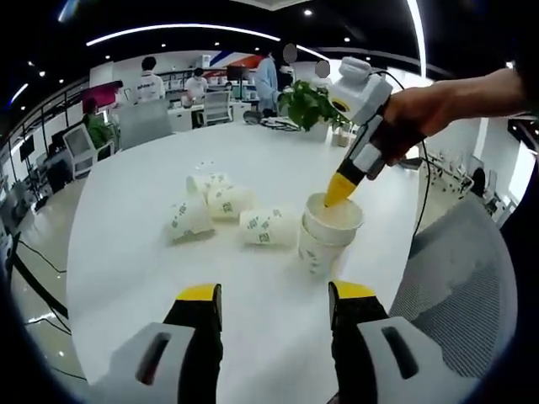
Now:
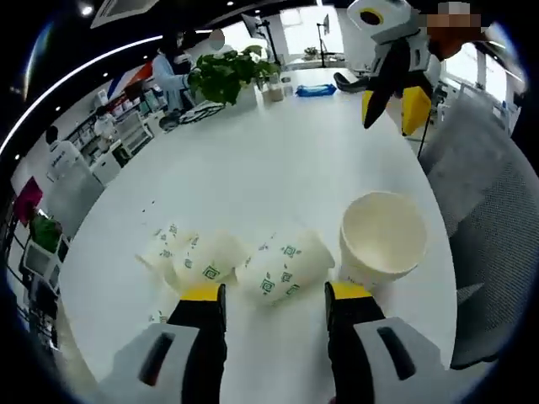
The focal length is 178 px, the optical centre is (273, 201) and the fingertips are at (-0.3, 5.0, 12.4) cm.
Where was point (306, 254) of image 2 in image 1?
[284, 222]
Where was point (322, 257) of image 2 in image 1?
[291, 228]
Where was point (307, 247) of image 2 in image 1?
[286, 218]
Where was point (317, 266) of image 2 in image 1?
[288, 234]
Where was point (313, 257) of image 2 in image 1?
[288, 225]
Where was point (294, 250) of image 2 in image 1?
[278, 213]
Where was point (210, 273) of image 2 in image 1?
[226, 207]
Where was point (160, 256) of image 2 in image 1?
[204, 184]
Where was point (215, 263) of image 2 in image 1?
[232, 202]
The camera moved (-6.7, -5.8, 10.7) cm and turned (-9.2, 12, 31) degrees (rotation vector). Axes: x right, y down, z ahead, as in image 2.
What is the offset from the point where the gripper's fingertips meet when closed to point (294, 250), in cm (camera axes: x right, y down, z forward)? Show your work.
In image 1: (278, 213)
Lens distortion: small
Corrected for the turn = (278, 213) rotated by (9.2, -12, -31) degrees = (240, 191)
Parallax in y = 191 - 250 = -59 px
Pixels from centre = 191 - 201 = -10 px
Depth = (focal length * move down - pixels from centre * move ahead) / parallax = (178 * (-5.8) - (-10) * 10.7) / (-59) = (-1032.4 - (-107)) / (-59) = -925.4 / (-59) = 15.7 cm
Right of the camera = (x - centre x) * depth / focal length = (294 - 273) * 15.7 / 178 = 1.9 cm
Down from the camera = (y - centre y) * depth / focal length = (250 - 201) * 15.7 / 178 = 4.3 cm
Offset = (right, down, depth) - fingertips = (1.9, 4.3, 15.7) - (-0.3, 5.0, 12.4) = (2.2, -0.7, 3.3) cm
Would closing now pinch that exact spot? no
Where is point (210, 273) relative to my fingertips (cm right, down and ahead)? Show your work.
In image 1: (226, 207)
Lens distortion: too large to triangulate
Depth ~ 17.5 cm
Right of the camera ~ -6.9 cm
Down from the camera ~ 7.9 cm
Offset = (right, down, depth) - fingertips = (-6.9, 7.9, 17.5) - (-0.3, 5.0, 12.4) = (-6.6, 2.9, 5.1) cm
Would closing now pinch that exact spot? no
